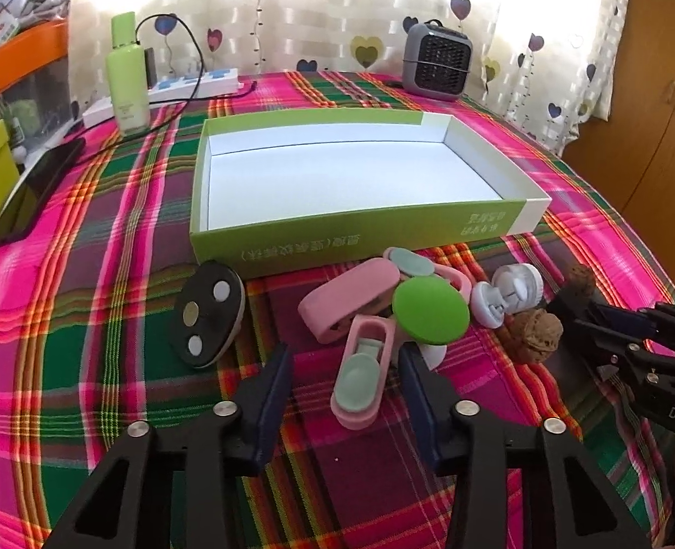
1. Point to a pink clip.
(359, 381)
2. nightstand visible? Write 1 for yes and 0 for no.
0
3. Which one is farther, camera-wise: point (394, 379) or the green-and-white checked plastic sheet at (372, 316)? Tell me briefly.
I don't see the green-and-white checked plastic sheet anywhere in the frame.
